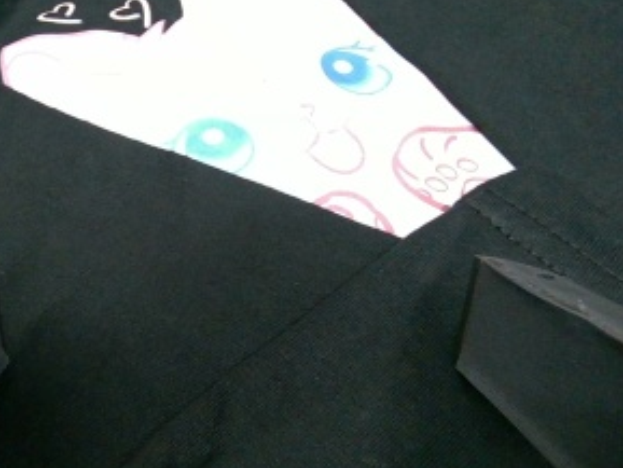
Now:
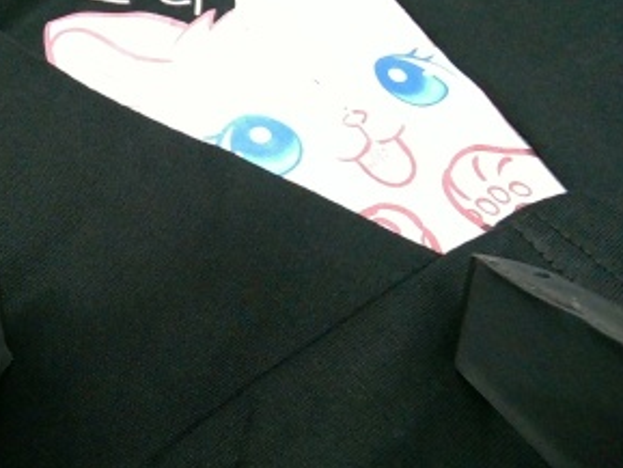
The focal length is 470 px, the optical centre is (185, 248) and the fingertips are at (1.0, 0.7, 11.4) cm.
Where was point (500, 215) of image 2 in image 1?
[449, 191]
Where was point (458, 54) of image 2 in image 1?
[399, 42]
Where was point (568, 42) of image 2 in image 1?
[504, 20]
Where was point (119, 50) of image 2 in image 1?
[74, 68]
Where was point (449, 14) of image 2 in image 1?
[389, 3]
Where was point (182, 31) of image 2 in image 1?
[133, 44]
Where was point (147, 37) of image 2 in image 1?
[100, 53]
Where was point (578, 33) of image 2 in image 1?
[514, 11]
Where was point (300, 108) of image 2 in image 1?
[251, 108]
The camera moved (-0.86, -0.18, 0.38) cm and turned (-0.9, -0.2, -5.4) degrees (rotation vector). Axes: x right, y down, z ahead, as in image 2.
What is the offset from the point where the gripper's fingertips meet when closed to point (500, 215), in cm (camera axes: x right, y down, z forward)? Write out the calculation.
Match in image 1: (449, 191)
Lens distortion: small
With the camera's turn undone = (449, 191) rotated by (0.9, 0.2, 5.4) degrees = (456, 209)
Shift in x = 456 - 500 = -44 px
Pixels from centre = 456 - 185 = 271 px
Depth = (focal length * move right - pixels from centre * move ahead) / shift = (470 * (-0.86) - 271 * 0.38) / (-44) = (-404.2 - 102.98) / (-44) = -507.18 / (-44) = 11.5 cm
Right of the camera = (x - centre x) * depth / focal length = (500 - 185) * 11.5 / 470 = 7.7 cm
Down from the camera = (y - centre y) * depth / focal length = (215 - 248) * 11.5 / 470 = -0.8 cm
Offset = (right, down, depth) - fingertips = (7.7, -0.8, 11.5) - (1.0, 0.7, 11.4) = (6.7, -1.5, 0.1) cm
Between the fingers? no
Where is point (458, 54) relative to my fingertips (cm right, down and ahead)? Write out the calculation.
Match in image 1: (399, 42)
Lens distortion: small
With the camera's turn undone = (399, 42) rotated by (0.9, 0.2, 5.4) degrees = (421, 54)
Shift in x = 421 - 458 = -37 px
Pixels from centre = 421 - 185 = 236 px
Depth = (focal length * move right - pixels from centre * move ahead) / shift = (470 * (-0.86) - 236 * 0.38) / (-37) = (-404.2 - 89.68) / (-37) = -493.88 / (-37) = 13.3 cm
Right of the camera = (x - centre x) * depth / focal length = (458 - 185) * 13.3 / 470 = 7.7 cm
Down from the camera = (y - centre y) * depth / focal length = (54 - 248) * 13.3 / 470 = -5.5 cm
Offset = (right, down, depth) - fingertips = (7.7, -5.5, 13.3) - (1.0, 0.7, 11.4) = (6.7, -6.2, 1.9) cm
Between the fingers? no
